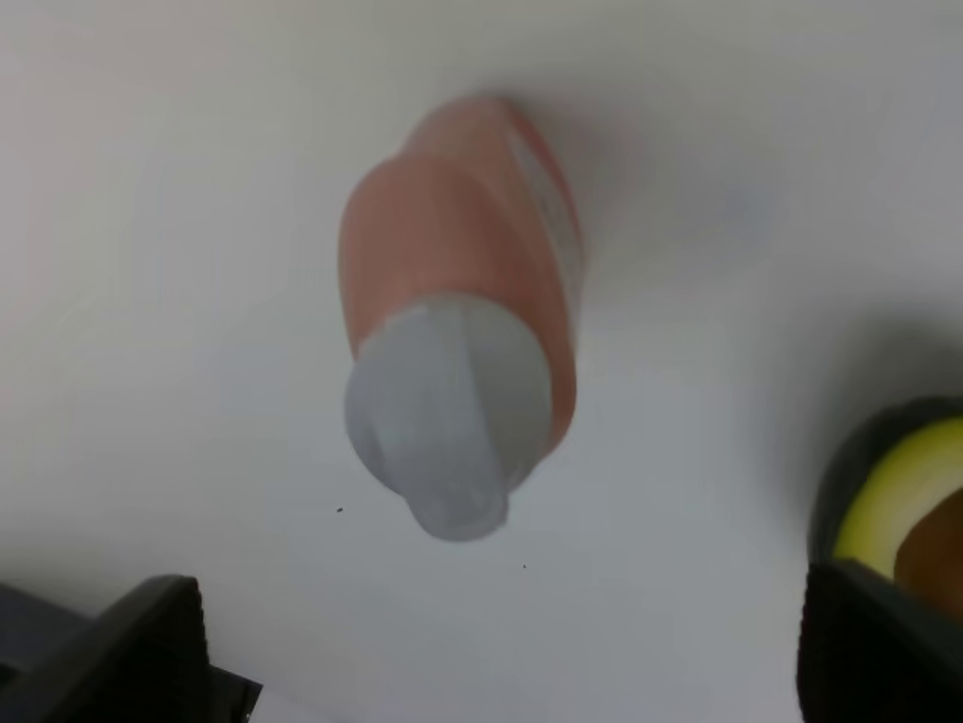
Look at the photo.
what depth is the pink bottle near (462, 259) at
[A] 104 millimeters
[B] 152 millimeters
[B]

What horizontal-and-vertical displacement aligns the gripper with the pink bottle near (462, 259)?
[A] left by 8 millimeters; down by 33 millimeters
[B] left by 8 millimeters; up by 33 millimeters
[B]

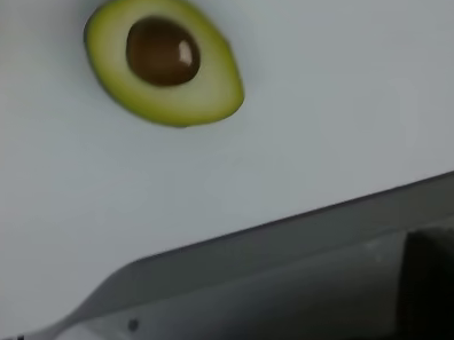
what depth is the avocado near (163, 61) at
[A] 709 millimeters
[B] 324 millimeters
[B]

